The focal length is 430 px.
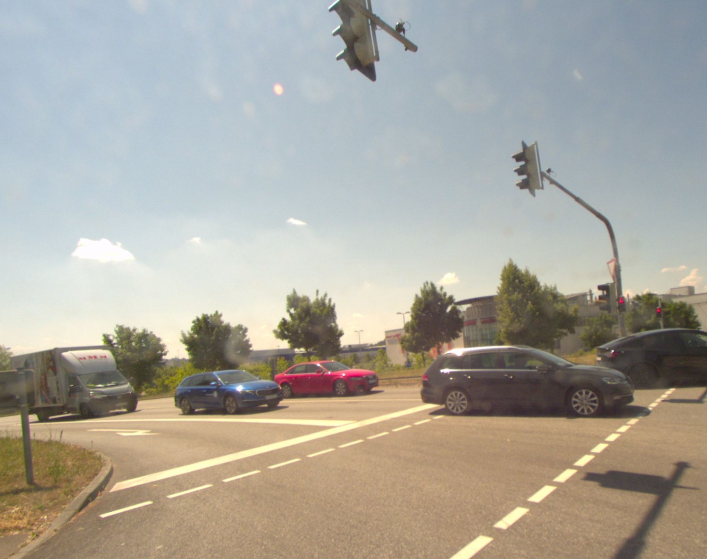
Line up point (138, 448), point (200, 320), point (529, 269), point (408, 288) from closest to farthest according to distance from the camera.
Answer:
1. point (138, 448)
2. point (529, 269)
3. point (408, 288)
4. point (200, 320)

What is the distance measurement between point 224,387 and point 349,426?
20.6 ft

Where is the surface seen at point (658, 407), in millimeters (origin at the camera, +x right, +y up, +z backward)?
(7089, -2868, -8774)

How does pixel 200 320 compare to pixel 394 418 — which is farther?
pixel 200 320

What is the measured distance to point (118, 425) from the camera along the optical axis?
53.4 ft

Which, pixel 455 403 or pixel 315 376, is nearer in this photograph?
pixel 455 403

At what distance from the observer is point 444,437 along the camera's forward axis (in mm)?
7580

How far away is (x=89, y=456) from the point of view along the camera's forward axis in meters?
8.86

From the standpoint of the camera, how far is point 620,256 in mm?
14806

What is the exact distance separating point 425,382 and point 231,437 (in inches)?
182

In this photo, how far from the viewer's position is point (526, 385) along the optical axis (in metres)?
8.04

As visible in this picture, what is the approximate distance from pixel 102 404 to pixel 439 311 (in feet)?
90.8

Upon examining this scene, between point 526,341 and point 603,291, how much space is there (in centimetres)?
1866

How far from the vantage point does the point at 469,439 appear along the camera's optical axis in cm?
726

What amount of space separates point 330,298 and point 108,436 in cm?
2904

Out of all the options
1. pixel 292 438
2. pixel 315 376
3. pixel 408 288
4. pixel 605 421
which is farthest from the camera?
pixel 408 288

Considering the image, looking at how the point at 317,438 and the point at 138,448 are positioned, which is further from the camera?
the point at 138,448

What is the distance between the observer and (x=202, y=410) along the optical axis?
14981 millimetres

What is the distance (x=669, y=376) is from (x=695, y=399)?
0.95 metres

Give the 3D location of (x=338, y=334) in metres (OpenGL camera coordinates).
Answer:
(-1.46, -6.29, -49.43)

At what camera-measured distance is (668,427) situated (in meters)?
6.84

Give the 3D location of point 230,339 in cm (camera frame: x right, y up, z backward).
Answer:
(-1298, -654, -4823)

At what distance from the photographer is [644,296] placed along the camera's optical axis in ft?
141
